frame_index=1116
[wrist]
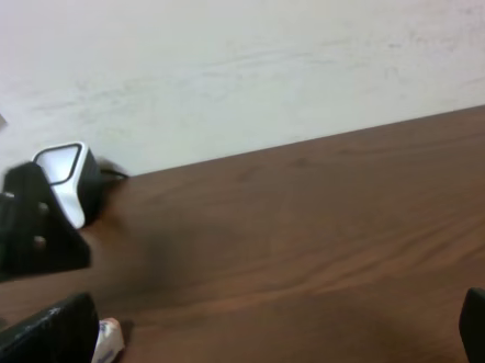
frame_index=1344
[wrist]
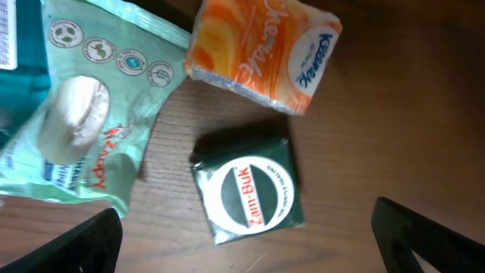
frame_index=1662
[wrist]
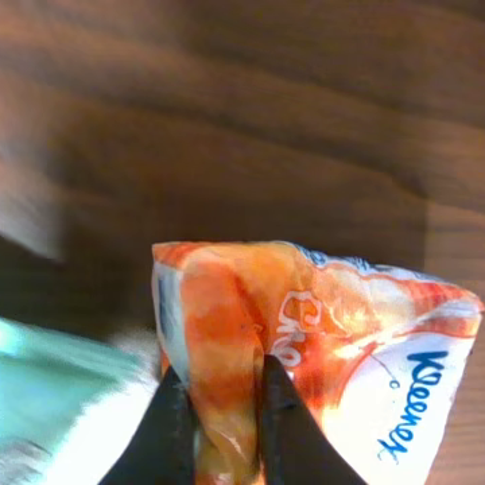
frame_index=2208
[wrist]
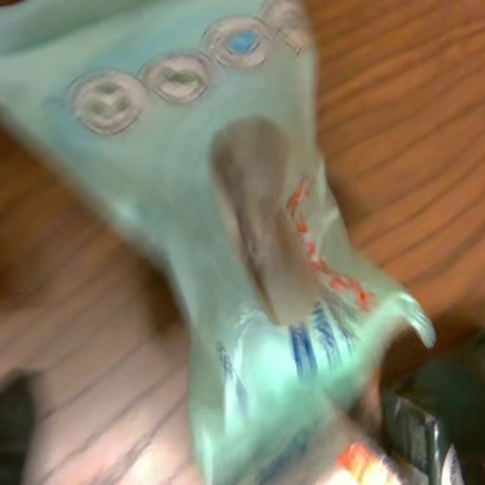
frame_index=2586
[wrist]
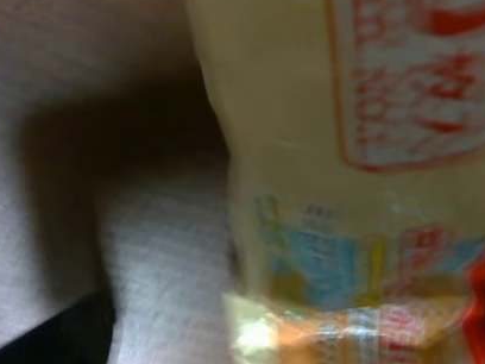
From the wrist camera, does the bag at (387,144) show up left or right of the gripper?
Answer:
right
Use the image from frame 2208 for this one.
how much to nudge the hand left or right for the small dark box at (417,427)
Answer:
right 7.3 cm
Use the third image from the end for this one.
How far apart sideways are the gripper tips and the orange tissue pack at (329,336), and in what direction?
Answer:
right 2.4 cm
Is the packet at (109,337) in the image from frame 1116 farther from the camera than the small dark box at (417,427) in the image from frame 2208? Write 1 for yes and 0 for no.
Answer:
1
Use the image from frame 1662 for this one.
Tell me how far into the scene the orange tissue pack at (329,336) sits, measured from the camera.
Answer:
9.1 cm
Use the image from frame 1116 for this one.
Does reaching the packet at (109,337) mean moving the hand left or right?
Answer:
left
